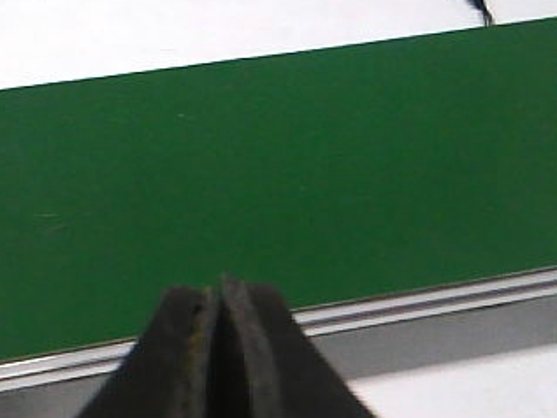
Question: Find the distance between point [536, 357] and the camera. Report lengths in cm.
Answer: Point [536, 357] sits about 43 cm away.

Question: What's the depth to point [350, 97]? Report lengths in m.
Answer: About 0.43 m.

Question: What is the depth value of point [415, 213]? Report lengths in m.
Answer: Looks like 0.39 m.

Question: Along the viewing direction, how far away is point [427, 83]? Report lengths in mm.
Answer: 438 mm.

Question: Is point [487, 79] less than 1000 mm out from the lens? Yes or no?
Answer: Yes

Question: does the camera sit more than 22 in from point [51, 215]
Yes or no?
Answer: No

